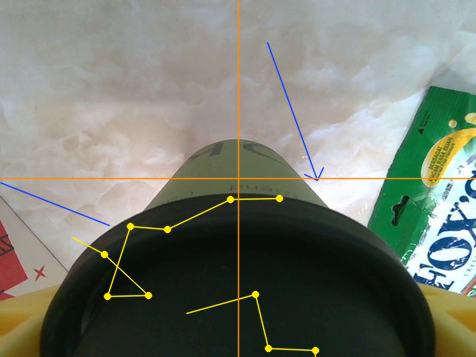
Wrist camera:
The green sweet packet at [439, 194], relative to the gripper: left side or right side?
Right.
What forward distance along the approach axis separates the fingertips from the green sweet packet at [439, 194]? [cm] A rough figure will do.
6 centimeters.
